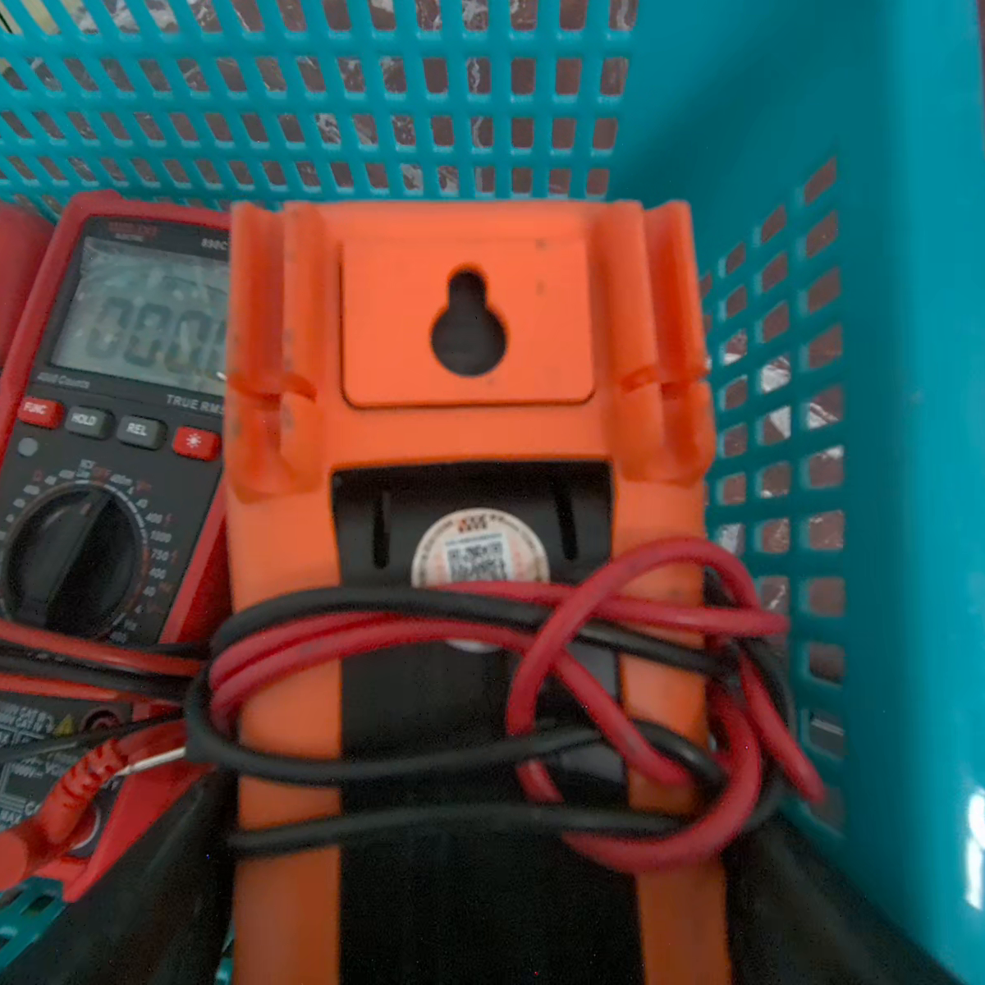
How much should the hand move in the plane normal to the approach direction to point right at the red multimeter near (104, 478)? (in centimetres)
9.6 left, 2.5 up
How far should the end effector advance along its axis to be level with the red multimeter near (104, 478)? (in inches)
2.6
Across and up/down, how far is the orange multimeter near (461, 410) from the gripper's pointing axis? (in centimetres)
0.2 left, 6.3 up
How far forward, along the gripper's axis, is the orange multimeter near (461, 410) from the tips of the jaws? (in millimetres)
9
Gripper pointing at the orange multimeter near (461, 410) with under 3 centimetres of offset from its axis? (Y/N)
N.
